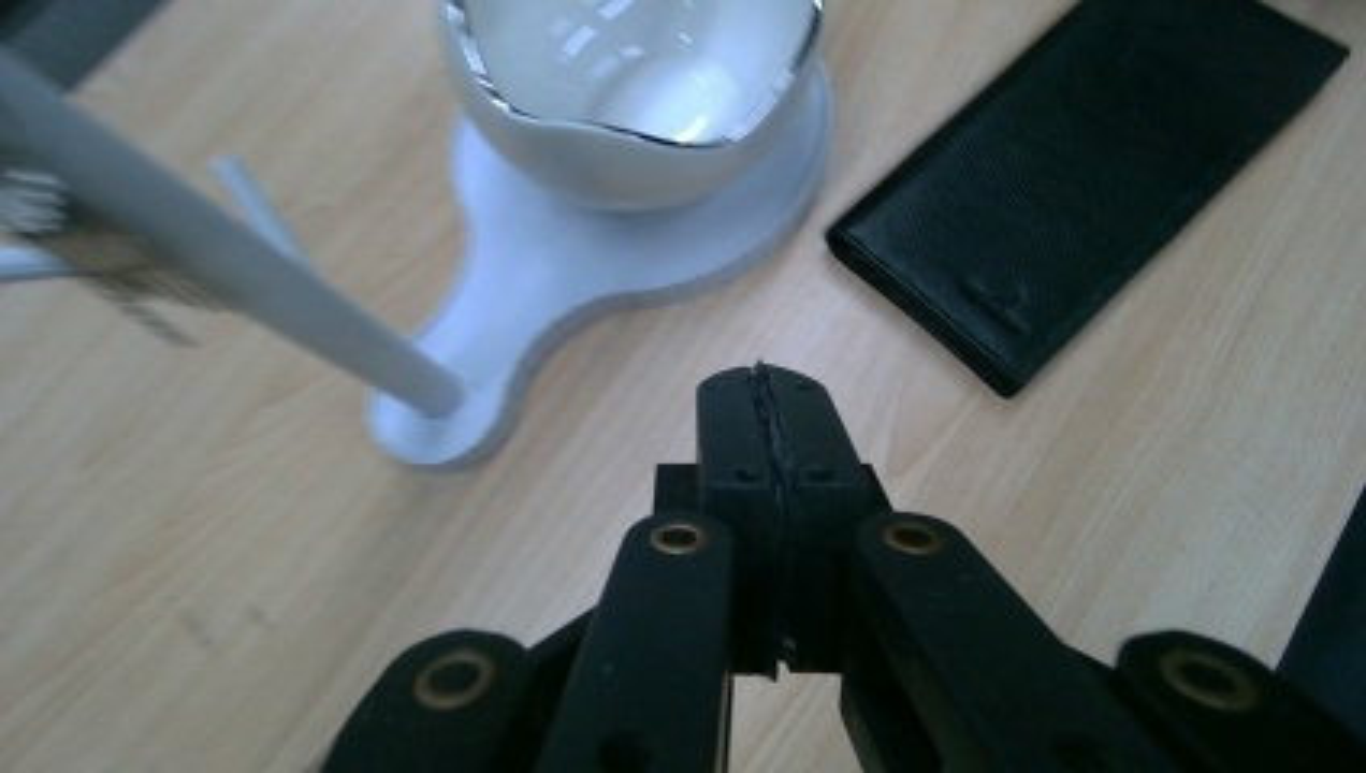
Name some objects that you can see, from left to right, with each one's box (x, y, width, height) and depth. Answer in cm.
1. white stand: [370, 71, 461, 396], 28.5 cm
2. white ceramic bowl: [441, 0, 384, 209], 30.0 cm
3. black leather wallet: [828, 0, 519, 396], 26.1 cm

